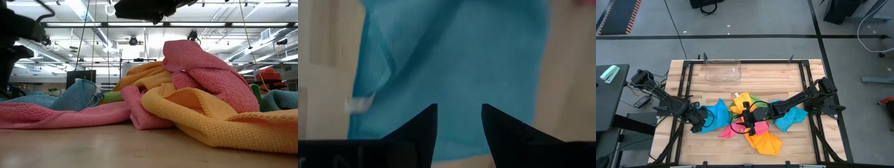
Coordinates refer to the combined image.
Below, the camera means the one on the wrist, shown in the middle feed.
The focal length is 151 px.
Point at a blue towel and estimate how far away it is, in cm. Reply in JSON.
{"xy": [458, 94], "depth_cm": 15.9}
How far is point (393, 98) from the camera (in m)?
0.163
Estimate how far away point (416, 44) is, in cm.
15.2
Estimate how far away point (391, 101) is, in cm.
16.4
